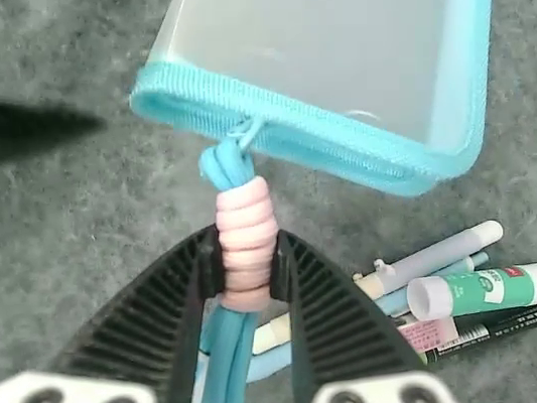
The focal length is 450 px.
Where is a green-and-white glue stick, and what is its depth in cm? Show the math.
Location: (434, 296)
Edges: (485, 270), (490, 310)
Size in pixels = sqrt((490 - 485)**2 + (310 - 270)**2) = 40 px
Actual size ~ 1.9 cm
Depth = focal length * actual size / size in pixels = 450 * 1.9 / 40 = 21.4 cm
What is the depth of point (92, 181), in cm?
22.2
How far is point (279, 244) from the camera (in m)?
0.129
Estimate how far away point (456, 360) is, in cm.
23.9
